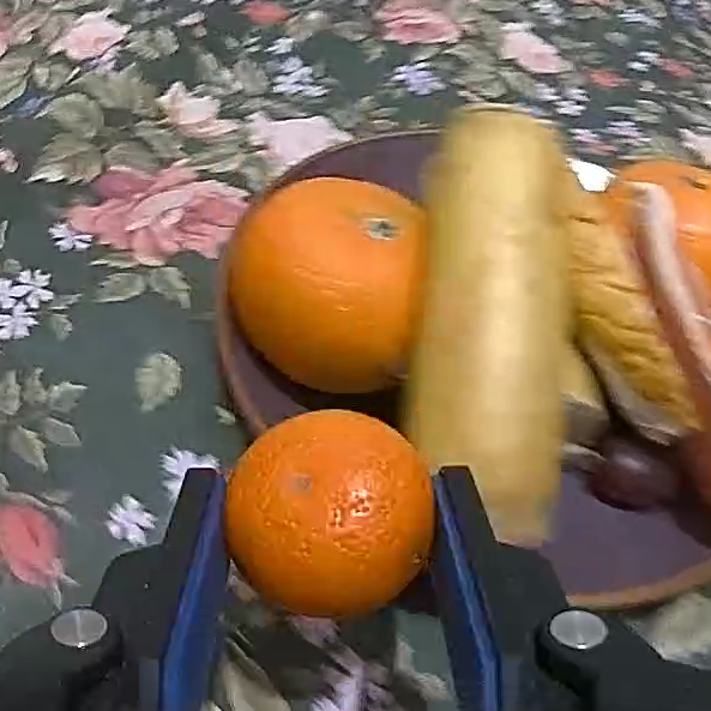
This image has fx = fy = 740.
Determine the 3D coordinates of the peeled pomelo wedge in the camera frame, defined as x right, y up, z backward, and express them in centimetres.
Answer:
8.9, -1.4, -17.2
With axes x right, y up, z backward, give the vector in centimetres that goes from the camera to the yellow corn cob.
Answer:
3.2, -0.9, -15.1
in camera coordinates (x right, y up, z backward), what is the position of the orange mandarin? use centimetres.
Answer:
-0.1, -2.9, -10.2
